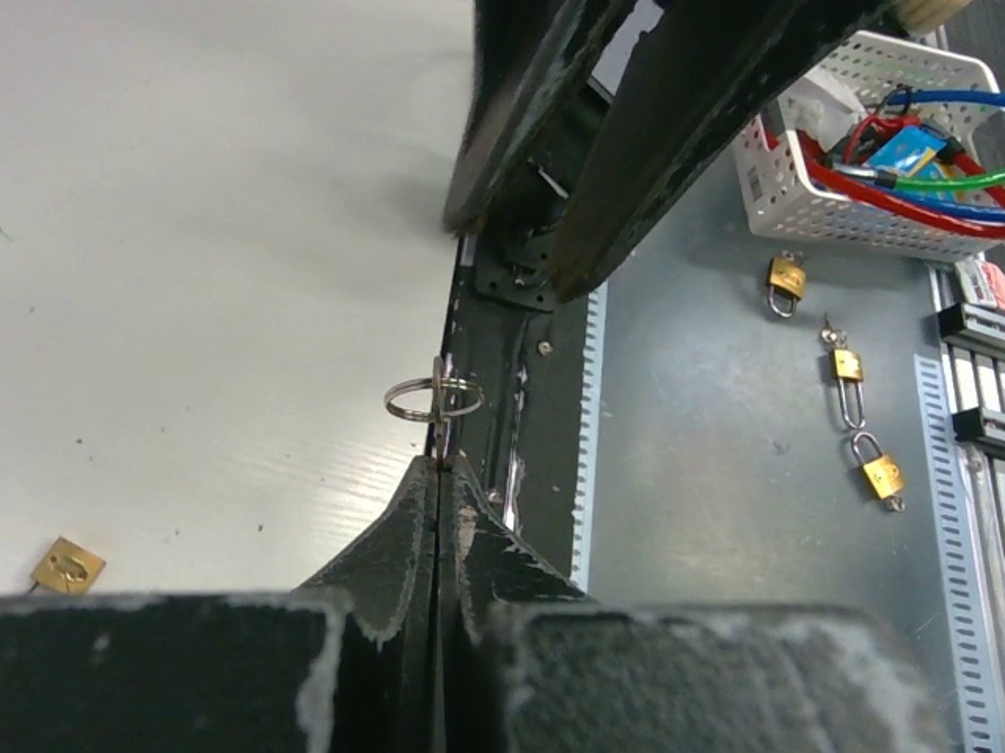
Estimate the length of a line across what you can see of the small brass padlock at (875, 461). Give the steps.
Real size ~ 7.5 cm
Opposite edges: (859, 432), (902, 508)
Size in the image = sqrt((902 - 859)**2 + (508 - 432)**2) = 87 px
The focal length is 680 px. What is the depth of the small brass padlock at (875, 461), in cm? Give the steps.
Distance = focal length * real size / size in the image = 680 * 7.5 / 87 = 58.6 cm
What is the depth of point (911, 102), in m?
0.724
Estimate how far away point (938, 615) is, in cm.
56.5
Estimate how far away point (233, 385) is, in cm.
45.7
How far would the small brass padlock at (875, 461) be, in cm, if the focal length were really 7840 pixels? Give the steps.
Distance = focal length * real size / size in the image = 7840 * 7.5 / 87 = 675.9 cm
